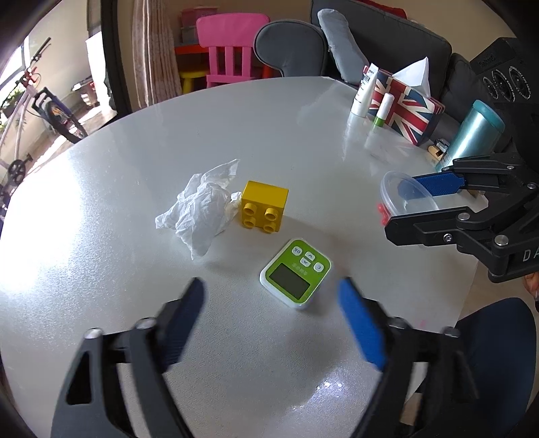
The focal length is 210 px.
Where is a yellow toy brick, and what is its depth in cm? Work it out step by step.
Position in the image: (264, 206)
Edges: (240, 202), (283, 212)
Size in pixels = sqrt((283 - 240)**2 + (212 - 202)**2) = 44 px
Actual size ~ 3.1 cm
Depth = focal length * actual size / size in pixels = 210 * 3.1 / 44 = 14.8 cm
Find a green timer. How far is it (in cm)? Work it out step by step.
Position in the image: (295, 272)
Edges: (274, 256), (317, 288)
Size in pixels = sqrt((317 - 274)**2 + (288 - 256)**2) = 54 px
Actual size ~ 3.8 cm
Depth = focal length * actual size / size in pixels = 210 * 3.8 / 54 = 14.8 cm
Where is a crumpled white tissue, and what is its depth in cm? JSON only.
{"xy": [199, 209], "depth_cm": 13.4}
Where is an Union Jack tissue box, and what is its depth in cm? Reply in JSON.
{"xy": [404, 104], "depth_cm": 27.1}
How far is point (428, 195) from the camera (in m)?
0.129
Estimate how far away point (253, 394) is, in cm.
10.1
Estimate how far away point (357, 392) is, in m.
0.103
